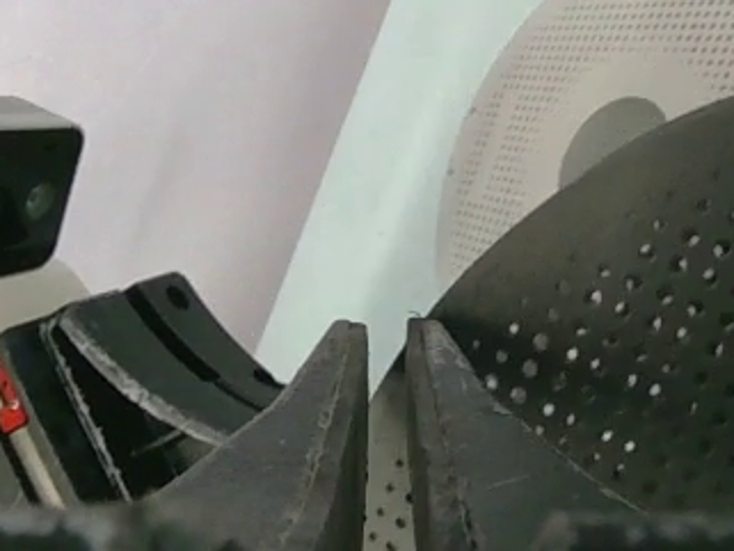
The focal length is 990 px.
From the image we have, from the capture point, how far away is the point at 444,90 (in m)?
0.59

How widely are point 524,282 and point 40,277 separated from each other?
0.513 feet

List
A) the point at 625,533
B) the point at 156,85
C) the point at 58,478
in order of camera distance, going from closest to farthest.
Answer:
the point at 625,533, the point at 58,478, the point at 156,85

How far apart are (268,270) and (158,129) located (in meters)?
0.14

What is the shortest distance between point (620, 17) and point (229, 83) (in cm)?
37.9

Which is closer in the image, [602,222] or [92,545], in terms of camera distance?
[92,545]

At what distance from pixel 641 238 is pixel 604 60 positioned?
26.4 cm

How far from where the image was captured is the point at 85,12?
64.5 cm

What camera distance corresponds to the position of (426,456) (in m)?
0.10

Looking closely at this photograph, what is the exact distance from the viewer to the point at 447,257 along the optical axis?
1.417 feet

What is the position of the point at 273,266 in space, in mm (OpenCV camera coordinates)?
(-71, -8, 754)

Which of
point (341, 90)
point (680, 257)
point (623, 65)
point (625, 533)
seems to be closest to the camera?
point (625, 533)

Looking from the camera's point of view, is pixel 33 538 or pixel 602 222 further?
pixel 602 222

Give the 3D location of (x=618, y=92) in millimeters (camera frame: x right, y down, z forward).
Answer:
(97, -71, 376)

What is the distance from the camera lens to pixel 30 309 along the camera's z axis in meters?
0.25

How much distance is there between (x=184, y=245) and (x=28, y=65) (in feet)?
0.54

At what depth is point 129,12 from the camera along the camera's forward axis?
0.66 meters

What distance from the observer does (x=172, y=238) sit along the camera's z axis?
0.71 meters

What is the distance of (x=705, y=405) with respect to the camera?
0.14m

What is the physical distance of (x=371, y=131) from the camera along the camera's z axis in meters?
0.65

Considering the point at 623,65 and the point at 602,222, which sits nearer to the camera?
the point at 602,222

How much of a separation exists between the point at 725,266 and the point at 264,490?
8.1 centimetres

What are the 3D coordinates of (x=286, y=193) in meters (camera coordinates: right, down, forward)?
(-0.060, -0.063, 0.746)
